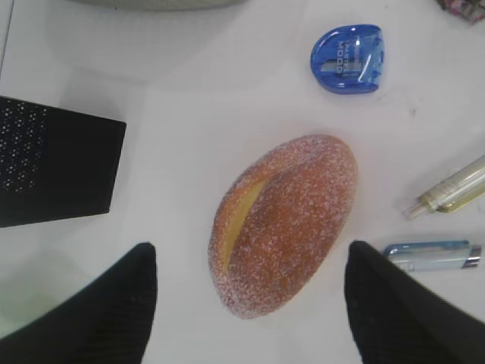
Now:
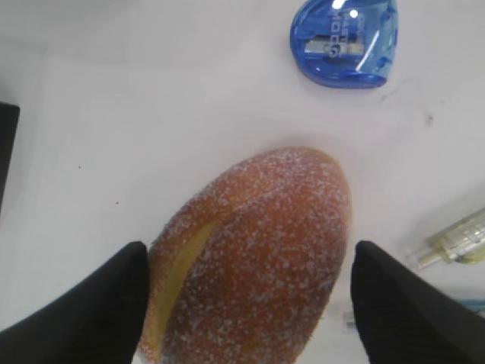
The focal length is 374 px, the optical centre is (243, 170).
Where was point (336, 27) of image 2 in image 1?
[340, 53]
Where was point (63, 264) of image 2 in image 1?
[156, 231]
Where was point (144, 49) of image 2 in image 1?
[211, 77]
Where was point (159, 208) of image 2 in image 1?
[223, 187]
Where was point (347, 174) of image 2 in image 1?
[356, 154]
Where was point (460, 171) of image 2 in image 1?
[437, 147]
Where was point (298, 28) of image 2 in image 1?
[315, 56]
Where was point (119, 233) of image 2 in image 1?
[195, 206]
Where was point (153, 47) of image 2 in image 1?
[218, 75]
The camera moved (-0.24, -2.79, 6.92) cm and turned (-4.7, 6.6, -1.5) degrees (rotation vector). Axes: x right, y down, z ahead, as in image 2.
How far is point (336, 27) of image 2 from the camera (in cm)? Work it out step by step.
In image 1: (340, 53)
Lens distortion: small
Corrected for the turn = (340, 53) rotated by (4.7, -6.6, 1.5) degrees = (301, 24)
Parallax in x = 301 - 336 = -35 px
Pixels from centre = 301 - 243 = 58 px
Depth = (focal length * move right - pixels from centre * move ahead) / parallax = (374 * (-0.24) - 58 * 6.92) / (-35) = (-89.76 - 401.36) / (-35) = -491.12 / (-35) = 14.0 cm
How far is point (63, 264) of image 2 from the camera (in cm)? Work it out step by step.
In image 1: (156, 231)
Lens distortion: small
Corrected for the turn = (156, 231) rotated by (4.7, -6.6, 1.5) degrees = (109, 198)
Parallax in y = 198 - 264 = -66 px
Pixels from centre = 198 - 170 = 28 px
Depth = (focal length * move down - pixels from centre * move ahead) / parallax = (374 * (-2.79) - 28 * 6.92) / (-66) = (-1043.46 - 193.76) / (-66) = -1237.22 / (-66) = 18.7 cm
